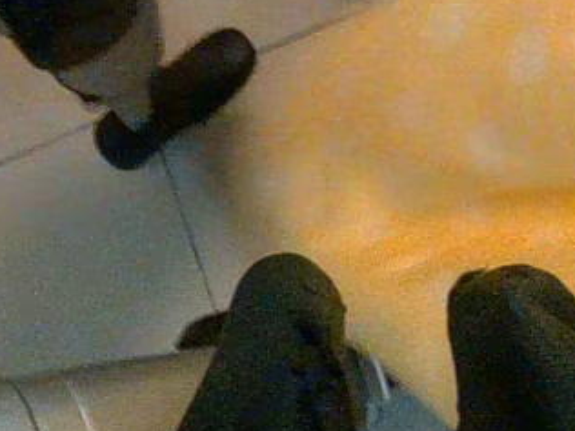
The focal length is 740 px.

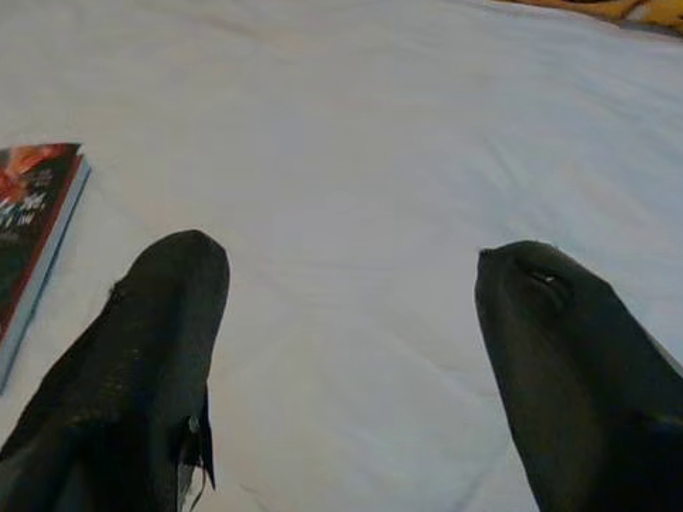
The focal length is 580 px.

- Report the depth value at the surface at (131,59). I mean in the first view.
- Roughly 45.3cm from the viewpoint.
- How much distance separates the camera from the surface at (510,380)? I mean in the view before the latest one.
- 7.3cm, roughly.
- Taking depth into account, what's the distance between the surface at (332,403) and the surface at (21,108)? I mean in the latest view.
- I get 42.4cm.
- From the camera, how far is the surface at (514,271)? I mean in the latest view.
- 9.2cm, roughly.
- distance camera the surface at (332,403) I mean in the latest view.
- It's 28.7cm away.
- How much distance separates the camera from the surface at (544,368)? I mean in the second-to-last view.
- Maybe 7.0cm.
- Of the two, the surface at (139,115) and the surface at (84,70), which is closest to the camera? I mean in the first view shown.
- The surface at (84,70) is the nearer one.
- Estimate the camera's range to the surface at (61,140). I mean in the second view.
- It's roughly 46.2cm from the lens.
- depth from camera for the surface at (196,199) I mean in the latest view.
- Roughly 40.0cm from the viewpoint.
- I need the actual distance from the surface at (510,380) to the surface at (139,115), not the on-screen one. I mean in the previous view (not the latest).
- They're about 59.6cm apart.
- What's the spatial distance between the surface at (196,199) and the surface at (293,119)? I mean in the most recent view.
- Roughly 13.0cm in a straight line.
